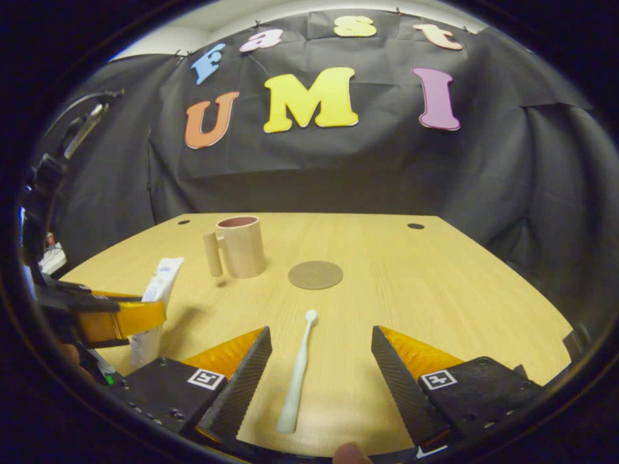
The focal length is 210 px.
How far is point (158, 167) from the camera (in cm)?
77.1
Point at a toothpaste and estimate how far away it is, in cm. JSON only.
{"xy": [158, 290], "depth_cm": 16.2}
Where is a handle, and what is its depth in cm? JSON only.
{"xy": [212, 240], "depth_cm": 25.8}
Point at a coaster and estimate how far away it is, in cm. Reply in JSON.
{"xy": [315, 274], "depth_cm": 32.9}
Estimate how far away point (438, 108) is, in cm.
46.5
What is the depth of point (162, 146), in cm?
73.3
